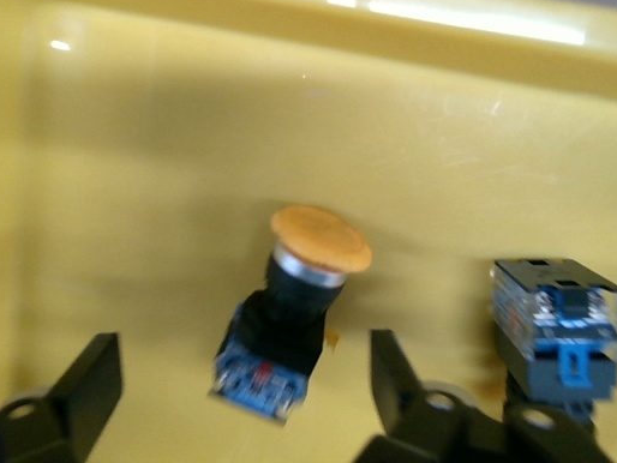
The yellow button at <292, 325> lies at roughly 17 cm from the camera.
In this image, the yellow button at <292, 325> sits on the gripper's right.
